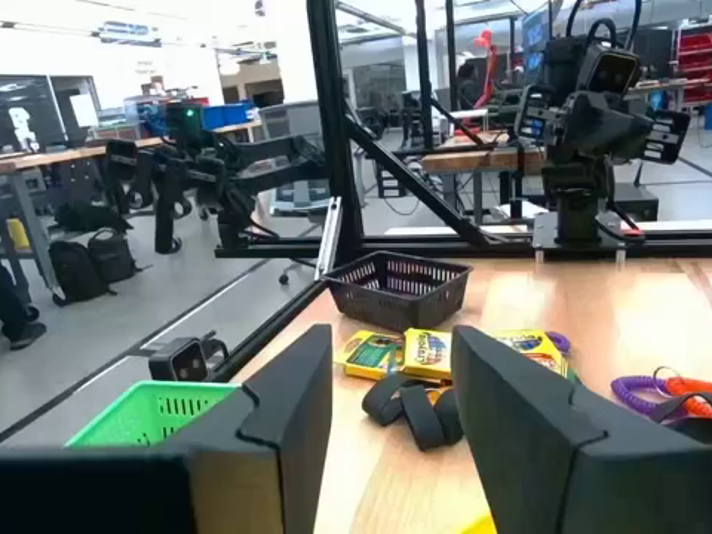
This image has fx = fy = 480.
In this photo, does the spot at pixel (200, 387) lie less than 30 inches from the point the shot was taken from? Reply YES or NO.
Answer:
YES
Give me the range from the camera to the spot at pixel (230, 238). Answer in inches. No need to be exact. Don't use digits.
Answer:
thirty-seven inches
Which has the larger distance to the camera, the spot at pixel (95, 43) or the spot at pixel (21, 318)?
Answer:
the spot at pixel (95, 43)
